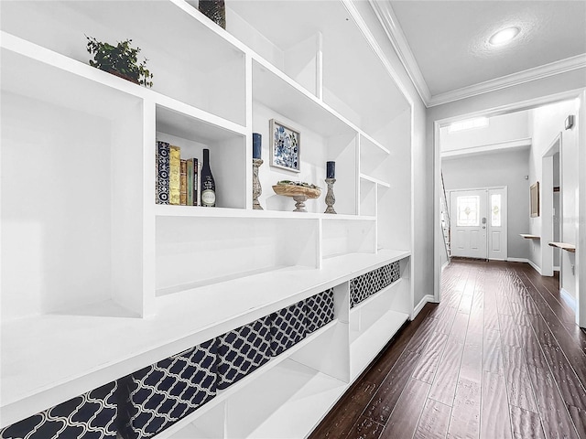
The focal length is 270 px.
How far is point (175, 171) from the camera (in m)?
1.04
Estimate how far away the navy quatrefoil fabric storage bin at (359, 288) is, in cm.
186.2
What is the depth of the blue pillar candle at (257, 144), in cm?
138.6
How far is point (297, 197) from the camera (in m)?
1.70
